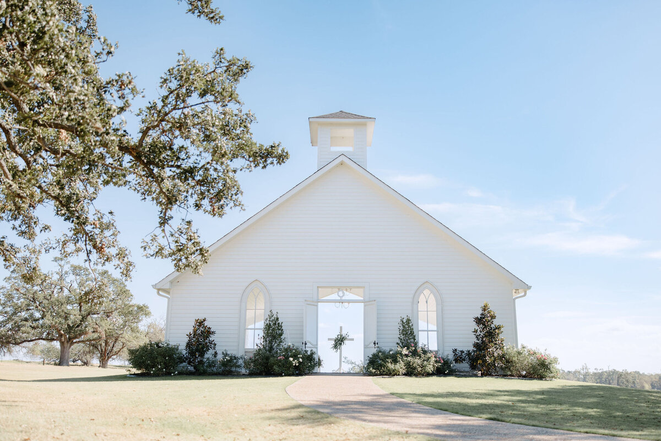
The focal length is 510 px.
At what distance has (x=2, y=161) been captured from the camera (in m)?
9.94

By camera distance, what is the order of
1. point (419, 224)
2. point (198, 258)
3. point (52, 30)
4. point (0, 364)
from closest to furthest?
point (52, 30) < point (198, 258) < point (419, 224) < point (0, 364)

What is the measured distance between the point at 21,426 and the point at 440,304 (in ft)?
46.7

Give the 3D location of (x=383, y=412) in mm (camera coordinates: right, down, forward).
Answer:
(871, 3178, 8477)

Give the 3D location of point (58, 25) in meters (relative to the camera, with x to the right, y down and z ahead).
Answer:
(-3.82, -2.74, 7.20)

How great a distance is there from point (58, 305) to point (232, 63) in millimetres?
27118

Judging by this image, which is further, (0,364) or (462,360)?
(0,364)

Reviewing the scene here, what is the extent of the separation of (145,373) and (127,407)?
8790mm

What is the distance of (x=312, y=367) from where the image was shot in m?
17.2

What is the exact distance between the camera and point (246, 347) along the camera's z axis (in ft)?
60.3

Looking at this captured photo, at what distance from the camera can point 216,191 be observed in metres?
9.87

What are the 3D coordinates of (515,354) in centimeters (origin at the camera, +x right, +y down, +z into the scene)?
(614, 442, 1695)

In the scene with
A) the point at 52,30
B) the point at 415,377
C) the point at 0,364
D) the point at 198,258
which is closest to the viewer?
the point at 52,30

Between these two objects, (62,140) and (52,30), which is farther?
(62,140)

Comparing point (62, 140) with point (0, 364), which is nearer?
point (62, 140)

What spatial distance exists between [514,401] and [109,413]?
7534 millimetres

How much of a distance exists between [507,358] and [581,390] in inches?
155

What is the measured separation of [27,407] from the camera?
28.7 feet

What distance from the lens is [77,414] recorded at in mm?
8125

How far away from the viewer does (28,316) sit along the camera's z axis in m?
31.5

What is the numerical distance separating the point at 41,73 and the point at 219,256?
12.3 metres

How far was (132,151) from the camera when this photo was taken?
949 cm

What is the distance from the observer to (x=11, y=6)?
6762mm
